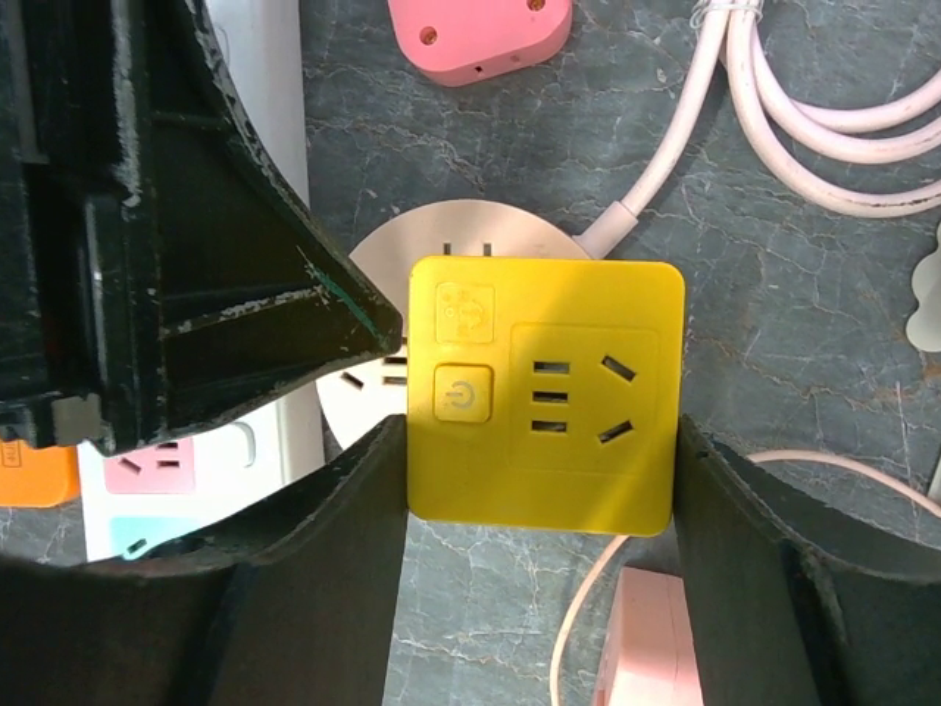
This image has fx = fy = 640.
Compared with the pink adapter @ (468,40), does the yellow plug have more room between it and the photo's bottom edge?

No.

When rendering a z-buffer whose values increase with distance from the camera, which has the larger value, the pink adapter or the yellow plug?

The pink adapter.

